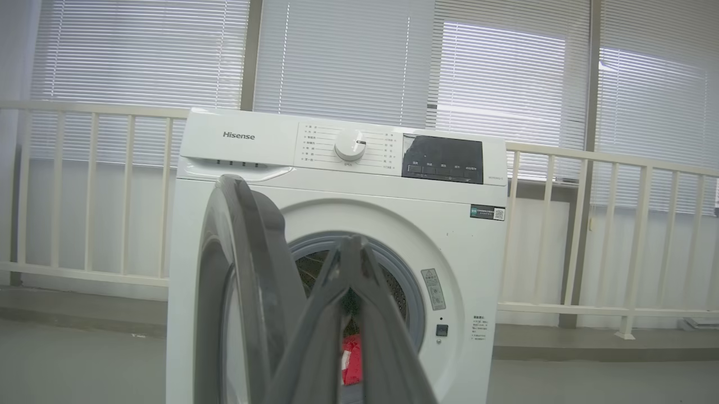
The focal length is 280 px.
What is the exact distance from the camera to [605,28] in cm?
139.4

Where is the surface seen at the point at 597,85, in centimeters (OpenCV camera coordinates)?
(127.4, -70.0, 140.6)

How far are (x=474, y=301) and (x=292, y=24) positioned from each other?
58.79 inches

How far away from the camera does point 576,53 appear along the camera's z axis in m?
1.403

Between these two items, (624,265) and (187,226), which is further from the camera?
(624,265)

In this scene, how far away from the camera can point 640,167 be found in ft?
4.084

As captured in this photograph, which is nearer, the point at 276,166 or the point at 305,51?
the point at 276,166

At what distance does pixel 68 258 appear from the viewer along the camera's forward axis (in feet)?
3.731

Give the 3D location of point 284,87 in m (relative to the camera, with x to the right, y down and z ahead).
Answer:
(-0.379, -0.637, 1.342)

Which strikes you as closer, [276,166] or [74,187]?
[276,166]

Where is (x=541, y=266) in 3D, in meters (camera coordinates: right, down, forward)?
(0.887, 0.255, 1.321)

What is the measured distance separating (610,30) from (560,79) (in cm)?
42.1

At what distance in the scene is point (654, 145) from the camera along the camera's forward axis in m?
1.402

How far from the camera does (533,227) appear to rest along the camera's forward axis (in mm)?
1356

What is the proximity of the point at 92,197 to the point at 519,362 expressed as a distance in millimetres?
1983

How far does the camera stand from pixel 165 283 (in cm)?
109.6

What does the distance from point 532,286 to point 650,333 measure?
2.122ft

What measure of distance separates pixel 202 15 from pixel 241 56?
27.9cm

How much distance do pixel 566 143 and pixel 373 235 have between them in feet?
4.858

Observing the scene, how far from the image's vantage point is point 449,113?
1.402 metres

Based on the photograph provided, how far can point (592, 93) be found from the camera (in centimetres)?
140.7
